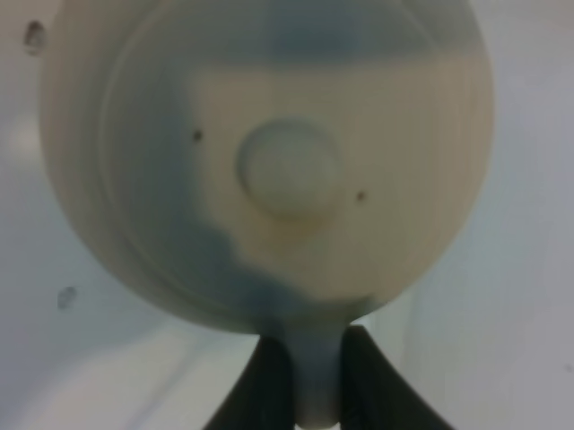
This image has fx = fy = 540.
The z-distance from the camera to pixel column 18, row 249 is 14.9 cm.
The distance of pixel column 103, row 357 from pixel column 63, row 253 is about 4.1 cm.
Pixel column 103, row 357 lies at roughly 17.9 cm from the camera.
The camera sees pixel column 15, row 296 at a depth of 15.1 cm.
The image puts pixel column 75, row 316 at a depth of 16.7 cm.
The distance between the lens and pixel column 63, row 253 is 15.8 cm.
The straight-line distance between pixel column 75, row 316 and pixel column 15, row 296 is 2.0 cm.
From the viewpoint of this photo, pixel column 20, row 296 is 15.2 cm away.
